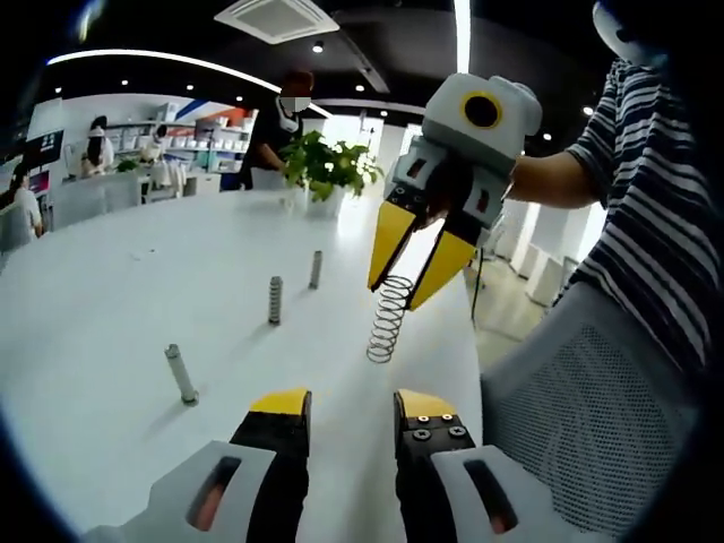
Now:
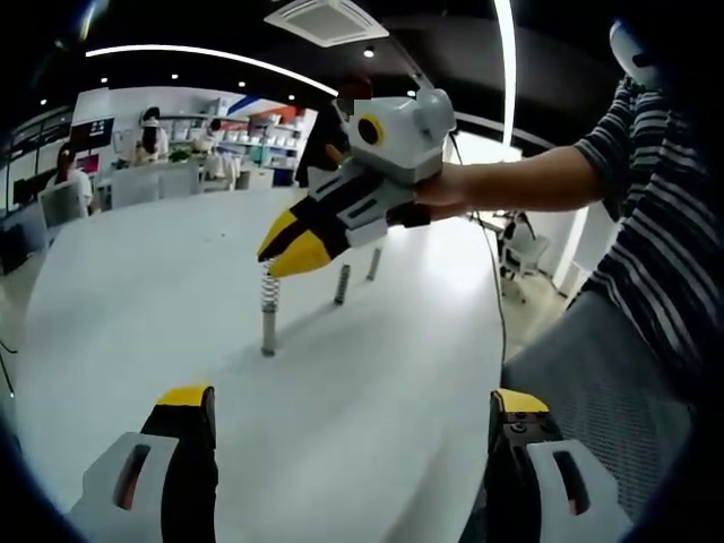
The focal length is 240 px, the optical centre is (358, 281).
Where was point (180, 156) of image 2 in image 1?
[127, 166]
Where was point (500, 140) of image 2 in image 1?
hidden
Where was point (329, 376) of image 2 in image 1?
hidden
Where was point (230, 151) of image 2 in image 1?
[177, 157]
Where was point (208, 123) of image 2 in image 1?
[155, 130]
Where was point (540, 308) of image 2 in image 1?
[500, 292]
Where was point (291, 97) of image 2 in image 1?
[238, 99]
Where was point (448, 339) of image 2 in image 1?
[412, 355]
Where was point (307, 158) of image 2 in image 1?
[247, 160]
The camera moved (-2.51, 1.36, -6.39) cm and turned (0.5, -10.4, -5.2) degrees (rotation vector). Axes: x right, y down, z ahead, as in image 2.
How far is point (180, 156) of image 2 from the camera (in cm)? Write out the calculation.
Same point in image 1: (127, 166)
Lens distortion: too large to triangulate
Depth ~ 213.8 cm
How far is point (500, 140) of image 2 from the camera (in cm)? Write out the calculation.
Same point in image 1: hidden, so can't triangulate
Depth ~ 378.8 cm
